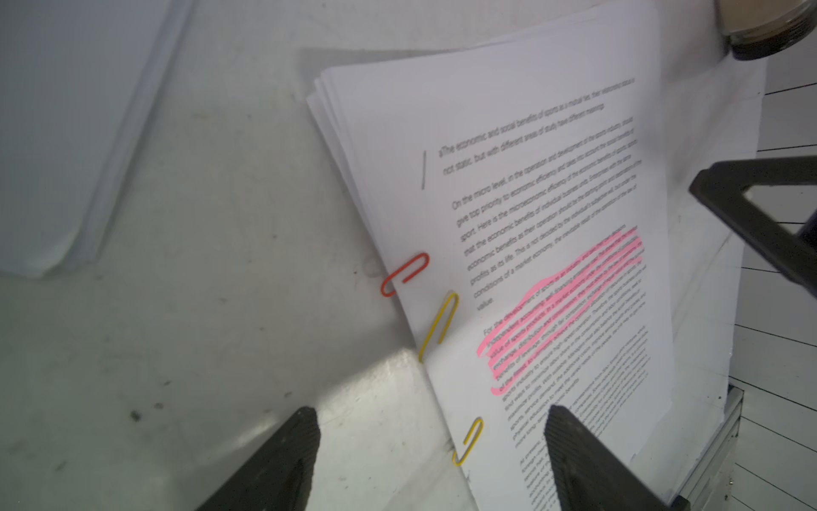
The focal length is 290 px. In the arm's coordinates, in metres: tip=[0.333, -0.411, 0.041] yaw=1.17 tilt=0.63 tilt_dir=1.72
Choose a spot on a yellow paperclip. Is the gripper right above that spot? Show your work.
Yellow paperclip: pixel (440, 325)
Going straight down, the gripper lands at: (395, 386)
Offset right in the picture ≈ 0.020 m
Offset up in the picture ≈ 0.020 m
Picture right, in the arm's axes = (cos(yaw), sin(yaw)) = (cos(1.17), sin(1.17)) = (0.390, 0.921)
Picture up, in the arm's axes = (-sin(yaw), cos(yaw)) = (-0.921, 0.390)
Move = offset right × picture right + offset up × picture up = 0.020 × (0.390, 0.921) + 0.020 × (-0.921, 0.390) = (-0.011, 0.026) m
New position = tip + move = (0.333, -0.411) + (-0.011, 0.026) = (0.322, -0.385) m
Distance to move = √((-0.011)² + 0.026²) = 0.028 m
Lined up (within 0.02 m)? 0.028 ≥ 0.02, so no
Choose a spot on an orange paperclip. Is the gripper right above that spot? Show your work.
Orange paperclip: pixel (405, 273)
Going straight down, the gripper lands at: (395, 386)
Offset right in the picture ≈ 0.004 m
Offset up in the picture ≈ 0.042 m
Picture right, in the arm's axes = (cos(yaw), sin(yaw)) = (cos(1.17), sin(1.17)) = (0.390, 0.921)
Picture up, in the arm's axes = (-sin(yaw), cos(yaw)) = (-0.921, 0.390)
Move = offset right × picture right + offset up × picture up = 0.004 × (0.390, 0.921) + 0.042 × (-0.921, 0.390) = (-0.037, 0.020) m
New position = tip + move = (0.333, -0.411) + (-0.037, 0.020) = (0.296, -0.391) m
Distance to move = √((-0.037)² + 0.020²) = 0.042 m
Lined up (within 0.02 m)? 0.042 ≥ 0.02, so no
